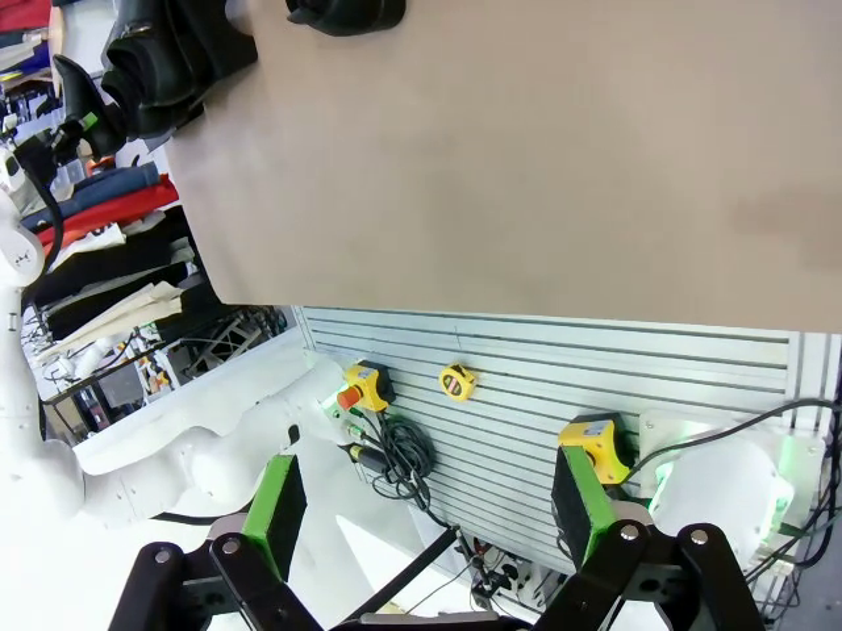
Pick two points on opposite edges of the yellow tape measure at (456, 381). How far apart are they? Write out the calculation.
Actual size: about 5.9 cm
Edges: (444, 369), (470, 395)
Size in the image = sqrt((470 - 444)^2 + (395 - 369)^2) = 37 px
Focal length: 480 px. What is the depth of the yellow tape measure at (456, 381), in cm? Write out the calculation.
Distance from the camera = focal length * actual size / size in the image = 480 * 5.9 / 37 = 76.5 cm
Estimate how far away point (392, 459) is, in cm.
100.3
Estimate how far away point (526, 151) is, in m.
0.365
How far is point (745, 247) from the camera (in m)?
0.272
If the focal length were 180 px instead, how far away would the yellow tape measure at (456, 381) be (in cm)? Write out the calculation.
Distance from the camera = focal length * actual size / size in the image = 180 * 5.9 / 37 = 28.7 cm
